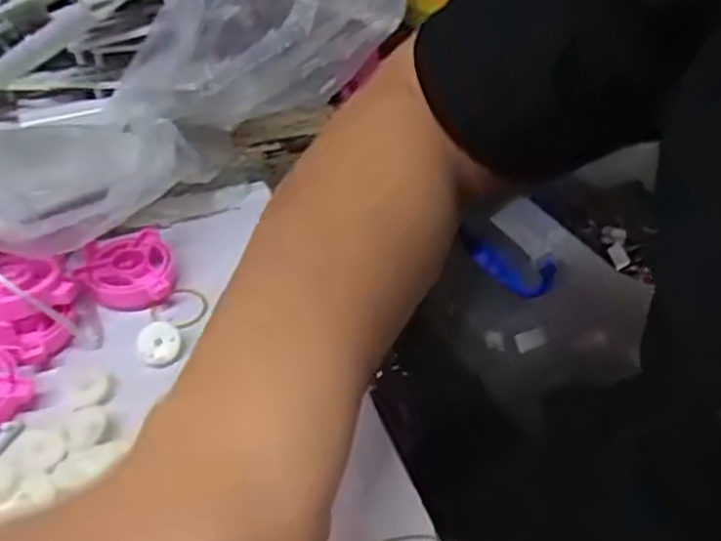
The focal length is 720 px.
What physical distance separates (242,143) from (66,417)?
24.5 cm

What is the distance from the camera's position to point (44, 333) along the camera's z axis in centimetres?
36.1

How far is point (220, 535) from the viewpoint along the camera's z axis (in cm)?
16.3

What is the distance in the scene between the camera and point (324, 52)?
1.495ft

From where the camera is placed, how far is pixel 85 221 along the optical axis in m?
0.361

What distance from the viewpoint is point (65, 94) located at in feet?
1.452

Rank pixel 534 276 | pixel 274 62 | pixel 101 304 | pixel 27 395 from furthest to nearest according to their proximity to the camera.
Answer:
pixel 534 276 → pixel 274 62 → pixel 101 304 → pixel 27 395

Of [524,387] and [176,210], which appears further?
[524,387]

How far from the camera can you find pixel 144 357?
1.206ft

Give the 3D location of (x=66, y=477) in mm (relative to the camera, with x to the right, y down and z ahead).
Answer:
(-127, 89, 310)

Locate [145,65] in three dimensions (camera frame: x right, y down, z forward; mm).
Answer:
(-125, -119, 418)

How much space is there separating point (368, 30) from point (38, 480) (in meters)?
0.329

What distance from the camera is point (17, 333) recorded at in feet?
1.195

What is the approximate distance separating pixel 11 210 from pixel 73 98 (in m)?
0.109

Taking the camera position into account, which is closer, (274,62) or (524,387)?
(274,62)

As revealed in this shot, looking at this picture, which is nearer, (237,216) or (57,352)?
(57,352)

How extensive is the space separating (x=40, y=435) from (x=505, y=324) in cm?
56.7

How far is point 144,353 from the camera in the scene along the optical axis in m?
0.369

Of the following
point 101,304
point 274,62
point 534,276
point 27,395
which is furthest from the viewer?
point 534,276

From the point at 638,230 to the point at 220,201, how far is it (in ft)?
2.005

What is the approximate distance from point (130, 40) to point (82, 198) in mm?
112

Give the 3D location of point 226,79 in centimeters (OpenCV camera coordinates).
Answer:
(-7.9, -11.3, 42.3)

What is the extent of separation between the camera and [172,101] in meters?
0.415
